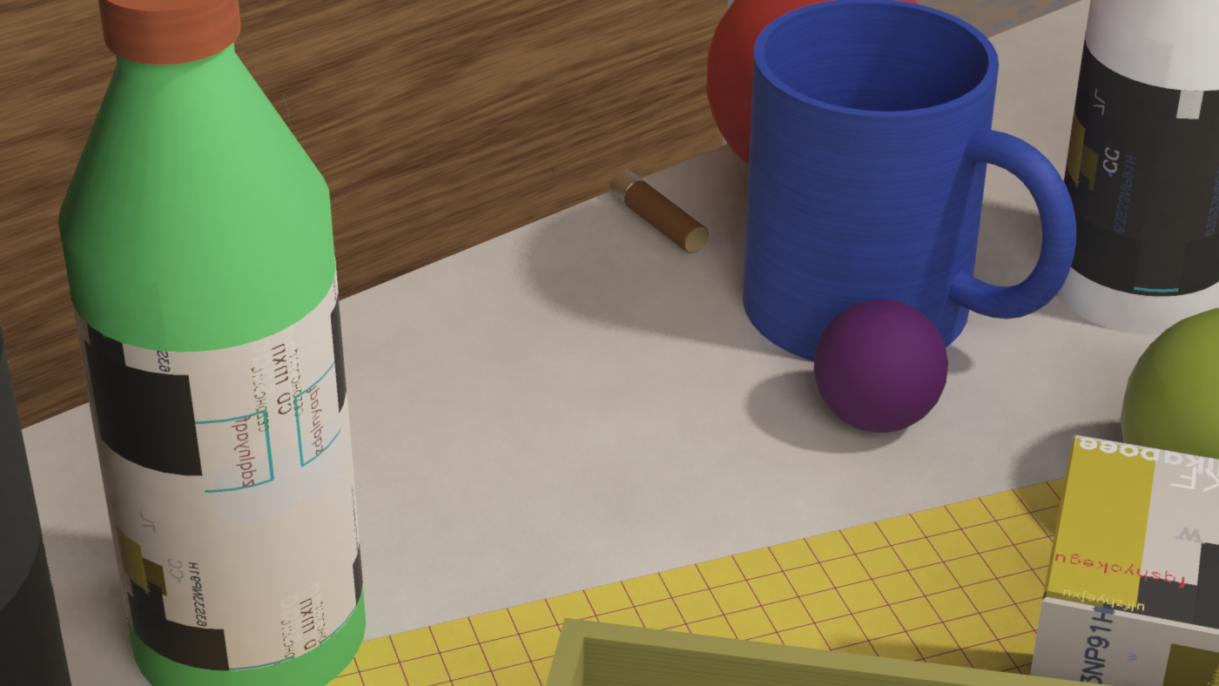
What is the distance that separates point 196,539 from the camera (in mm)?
534

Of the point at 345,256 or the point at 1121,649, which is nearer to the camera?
the point at 1121,649

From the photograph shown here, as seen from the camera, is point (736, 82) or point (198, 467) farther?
point (736, 82)

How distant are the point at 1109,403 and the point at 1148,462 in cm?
14.5

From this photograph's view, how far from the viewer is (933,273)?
26.59 inches

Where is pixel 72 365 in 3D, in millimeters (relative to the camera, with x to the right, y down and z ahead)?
(-235, 10, 966)

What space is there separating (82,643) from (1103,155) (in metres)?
0.336

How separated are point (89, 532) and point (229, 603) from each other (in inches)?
3.81

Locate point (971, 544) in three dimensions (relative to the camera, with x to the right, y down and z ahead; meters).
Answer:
(0.102, 0.057, 0.623)

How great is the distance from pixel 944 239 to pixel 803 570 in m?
0.120

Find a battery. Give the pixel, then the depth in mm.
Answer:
[658,211], 747 mm

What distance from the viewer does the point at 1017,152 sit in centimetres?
64.5

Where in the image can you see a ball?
[880, 366]

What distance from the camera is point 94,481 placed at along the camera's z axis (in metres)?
0.645

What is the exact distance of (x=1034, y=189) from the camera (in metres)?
0.645

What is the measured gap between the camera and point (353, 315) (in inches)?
28.06

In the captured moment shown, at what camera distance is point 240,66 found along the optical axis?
495mm

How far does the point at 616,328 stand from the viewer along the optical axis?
2.321 feet

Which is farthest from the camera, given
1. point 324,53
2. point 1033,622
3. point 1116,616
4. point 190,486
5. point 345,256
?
point 345,256
